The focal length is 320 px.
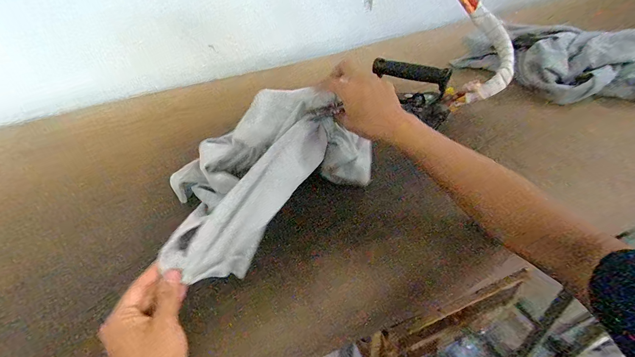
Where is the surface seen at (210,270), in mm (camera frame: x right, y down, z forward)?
(-123, 106, 365)

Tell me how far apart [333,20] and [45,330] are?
1.149 meters

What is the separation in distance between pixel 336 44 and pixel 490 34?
1.602ft

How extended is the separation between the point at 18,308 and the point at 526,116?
1.249 meters

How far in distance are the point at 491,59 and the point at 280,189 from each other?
0.634 m

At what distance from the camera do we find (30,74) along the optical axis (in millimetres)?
961

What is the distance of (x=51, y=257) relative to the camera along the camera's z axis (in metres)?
0.868

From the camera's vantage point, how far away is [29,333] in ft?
2.652

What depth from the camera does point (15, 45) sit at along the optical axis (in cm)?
92.0

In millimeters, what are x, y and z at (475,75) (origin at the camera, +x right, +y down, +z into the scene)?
(420, -274, 843)

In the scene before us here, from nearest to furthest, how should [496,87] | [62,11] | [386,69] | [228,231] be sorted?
[228,231] → [496,87] → [386,69] → [62,11]

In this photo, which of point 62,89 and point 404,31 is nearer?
point 404,31

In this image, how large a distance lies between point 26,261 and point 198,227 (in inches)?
30.08

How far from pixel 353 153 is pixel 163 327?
0.350 metres

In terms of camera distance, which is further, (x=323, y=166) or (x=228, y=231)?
(x=323, y=166)

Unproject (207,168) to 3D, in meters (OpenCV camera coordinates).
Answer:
(-0.171, -0.016, 0.495)

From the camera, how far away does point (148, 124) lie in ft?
3.138

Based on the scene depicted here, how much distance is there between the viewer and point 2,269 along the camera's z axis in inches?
31.04

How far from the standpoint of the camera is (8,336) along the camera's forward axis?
0.777m

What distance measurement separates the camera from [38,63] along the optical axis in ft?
3.147

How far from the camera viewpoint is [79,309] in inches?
35.00

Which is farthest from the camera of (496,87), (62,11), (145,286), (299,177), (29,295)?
(62,11)

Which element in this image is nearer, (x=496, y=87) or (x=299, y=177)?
(x=299, y=177)
